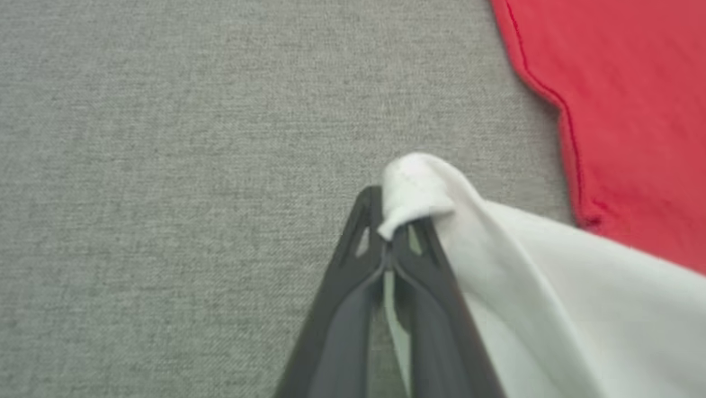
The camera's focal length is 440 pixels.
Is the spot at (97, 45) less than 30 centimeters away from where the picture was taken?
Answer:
Yes
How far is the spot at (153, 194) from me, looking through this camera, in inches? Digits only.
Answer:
5.4
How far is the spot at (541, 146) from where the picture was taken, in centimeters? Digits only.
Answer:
14.9
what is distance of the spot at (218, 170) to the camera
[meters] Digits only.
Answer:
0.143
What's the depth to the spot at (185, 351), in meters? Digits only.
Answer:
0.117
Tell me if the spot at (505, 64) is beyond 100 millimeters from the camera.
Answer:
Yes
